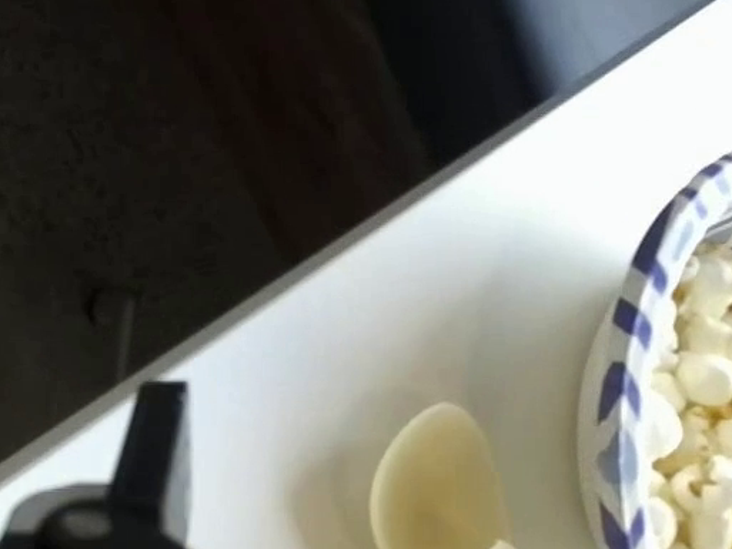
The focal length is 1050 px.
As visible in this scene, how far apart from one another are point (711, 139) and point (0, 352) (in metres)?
0.735

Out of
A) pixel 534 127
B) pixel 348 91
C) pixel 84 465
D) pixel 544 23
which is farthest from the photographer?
pixel 348 91

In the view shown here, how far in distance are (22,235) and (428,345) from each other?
2.483ft

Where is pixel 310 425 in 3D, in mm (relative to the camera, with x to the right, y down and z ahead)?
(-12, 32, 218)

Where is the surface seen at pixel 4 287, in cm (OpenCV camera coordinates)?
(-32.3, 1.1, 91.0)

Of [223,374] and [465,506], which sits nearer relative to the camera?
[223,374]

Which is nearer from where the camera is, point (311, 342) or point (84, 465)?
point (84, 465)

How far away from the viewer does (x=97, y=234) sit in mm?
965

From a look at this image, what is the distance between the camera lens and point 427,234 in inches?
9.55

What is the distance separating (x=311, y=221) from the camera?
0.973m

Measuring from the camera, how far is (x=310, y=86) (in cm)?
84.5

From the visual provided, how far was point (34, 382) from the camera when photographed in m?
0.922

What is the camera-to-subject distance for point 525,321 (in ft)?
0.855

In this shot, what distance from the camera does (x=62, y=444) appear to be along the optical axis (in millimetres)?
184

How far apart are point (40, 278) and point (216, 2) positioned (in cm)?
29.2

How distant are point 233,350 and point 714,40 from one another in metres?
0.188

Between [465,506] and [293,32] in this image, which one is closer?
[465,506]

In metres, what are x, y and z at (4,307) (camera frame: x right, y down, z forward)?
(-0.323, 0.029, 0.909)

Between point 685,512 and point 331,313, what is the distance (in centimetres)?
10.3

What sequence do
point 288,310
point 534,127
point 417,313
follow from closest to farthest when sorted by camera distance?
point 288,310, point 417,313, point 534,127

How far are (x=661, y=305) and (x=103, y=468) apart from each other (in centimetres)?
12.5

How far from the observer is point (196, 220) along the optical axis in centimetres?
102.3

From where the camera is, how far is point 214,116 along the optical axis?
3.331 ft
